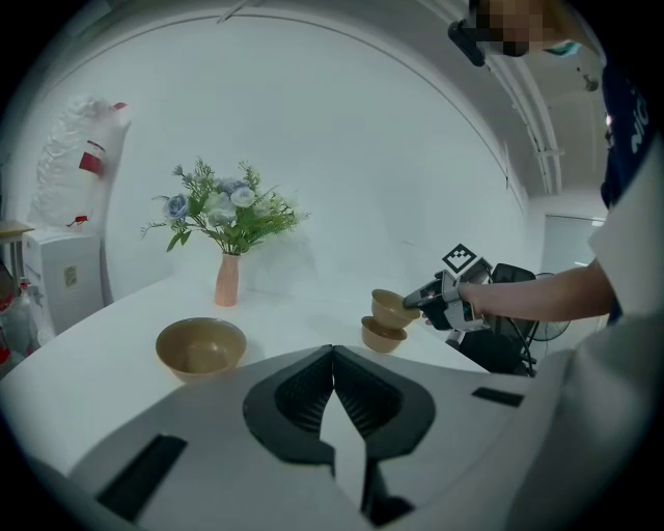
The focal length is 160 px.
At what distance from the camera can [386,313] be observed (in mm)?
300

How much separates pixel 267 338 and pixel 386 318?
0.805ft

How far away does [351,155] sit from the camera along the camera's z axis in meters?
0.505

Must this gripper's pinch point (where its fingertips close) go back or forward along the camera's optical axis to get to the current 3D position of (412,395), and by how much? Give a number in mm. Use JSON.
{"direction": "back", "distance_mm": 61}

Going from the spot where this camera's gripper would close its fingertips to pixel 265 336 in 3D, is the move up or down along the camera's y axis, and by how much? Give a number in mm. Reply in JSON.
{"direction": "down", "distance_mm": 87}

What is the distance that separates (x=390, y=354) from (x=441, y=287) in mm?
191

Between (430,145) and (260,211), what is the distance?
2.869 ft

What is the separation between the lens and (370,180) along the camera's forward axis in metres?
0.545

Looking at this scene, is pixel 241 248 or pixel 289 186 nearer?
pixel 241 248

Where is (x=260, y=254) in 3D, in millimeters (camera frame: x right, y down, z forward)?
(-229, -40, 482)

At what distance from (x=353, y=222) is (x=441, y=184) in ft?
1.853

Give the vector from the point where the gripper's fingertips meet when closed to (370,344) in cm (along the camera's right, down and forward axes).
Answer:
(8.1, 12.3, 21.6)

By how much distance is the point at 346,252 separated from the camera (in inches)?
22.32

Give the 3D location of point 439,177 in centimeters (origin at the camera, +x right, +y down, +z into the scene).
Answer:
(55.3, -45.7, 64.5)

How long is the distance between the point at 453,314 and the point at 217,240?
0.506 meters

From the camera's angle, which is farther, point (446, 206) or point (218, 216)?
point (446, 206)

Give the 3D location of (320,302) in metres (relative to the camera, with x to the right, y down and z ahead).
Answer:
(-0.041, 0.128, 0.551)

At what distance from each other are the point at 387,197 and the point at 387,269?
29.3 centimetres

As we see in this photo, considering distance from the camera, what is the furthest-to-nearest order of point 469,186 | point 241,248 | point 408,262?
1. point 469,186
2. point 408,262
3. point 241,248

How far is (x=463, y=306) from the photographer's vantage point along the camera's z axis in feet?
0.745

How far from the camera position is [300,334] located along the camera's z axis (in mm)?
330

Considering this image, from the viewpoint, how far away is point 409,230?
0.635 metres

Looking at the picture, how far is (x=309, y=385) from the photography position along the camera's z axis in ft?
0.250

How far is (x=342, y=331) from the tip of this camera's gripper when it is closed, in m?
0.305

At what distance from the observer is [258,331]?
295 mm

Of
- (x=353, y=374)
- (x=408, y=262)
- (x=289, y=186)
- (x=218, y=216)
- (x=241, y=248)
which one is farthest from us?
(x=408, y=262)

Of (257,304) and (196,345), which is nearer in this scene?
(196,345)
